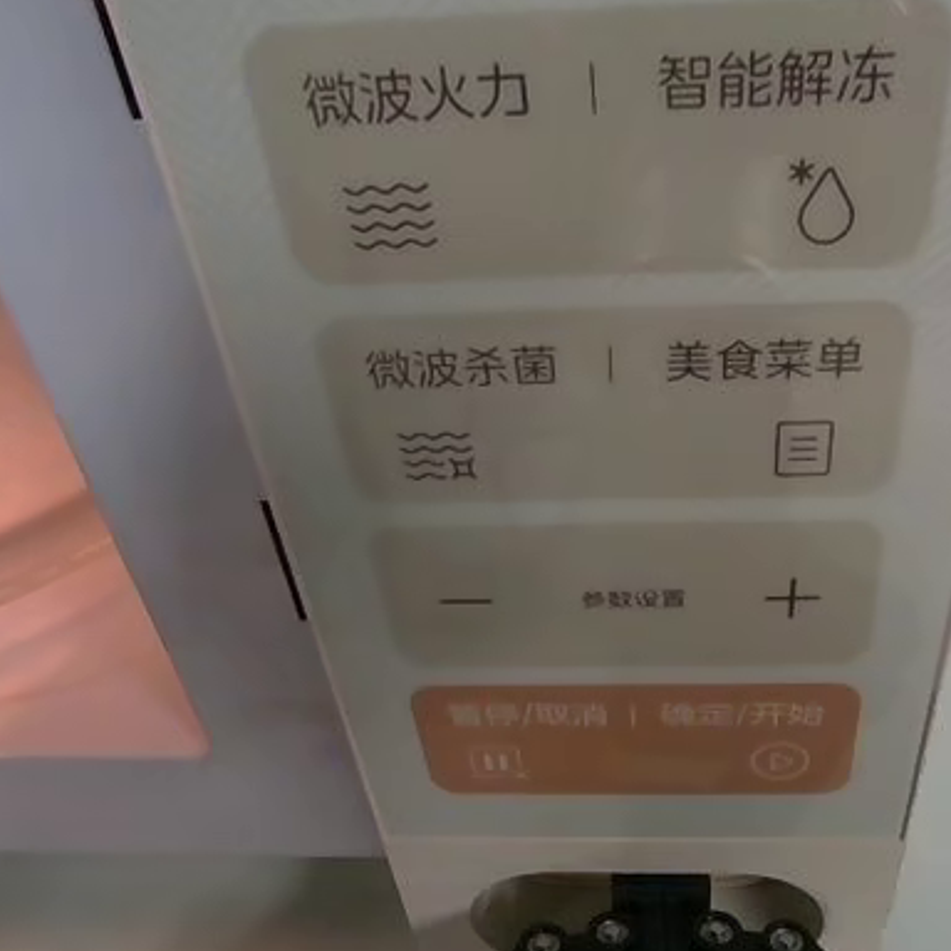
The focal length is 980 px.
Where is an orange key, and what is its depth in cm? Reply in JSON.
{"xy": [635, 739], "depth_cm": 13.2}
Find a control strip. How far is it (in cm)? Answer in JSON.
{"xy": [610, 372], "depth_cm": 9.8}
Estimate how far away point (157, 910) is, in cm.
21.1
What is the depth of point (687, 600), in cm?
11.6
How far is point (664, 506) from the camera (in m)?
0.107
